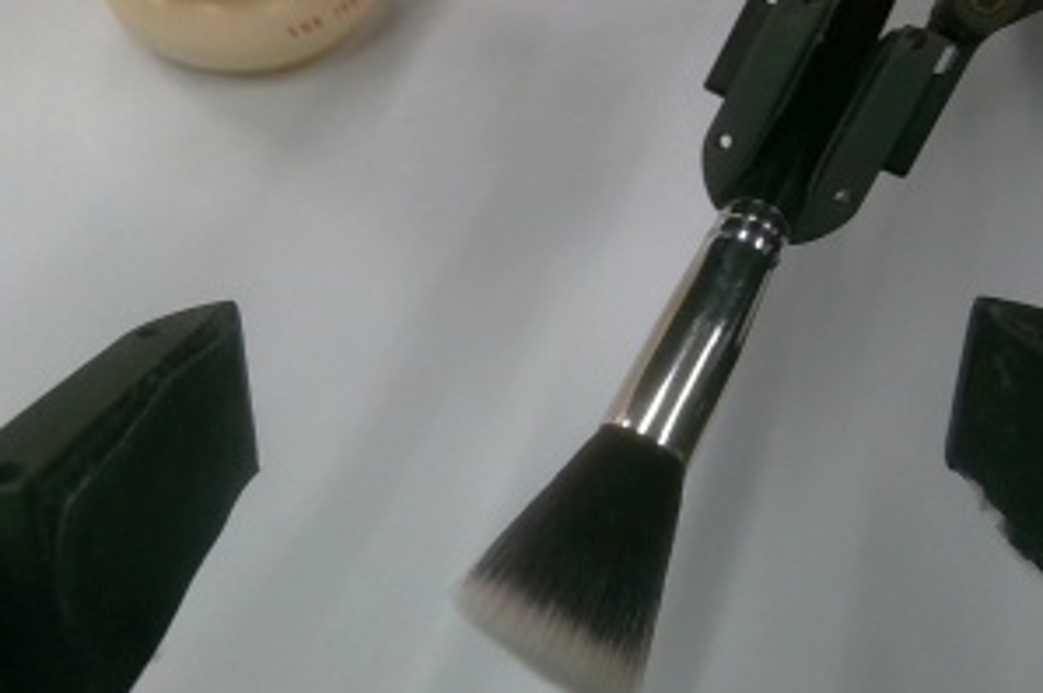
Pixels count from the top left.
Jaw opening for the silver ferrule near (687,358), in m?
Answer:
0.012 m.
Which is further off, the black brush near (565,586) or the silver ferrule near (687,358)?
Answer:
The silver ferrule.
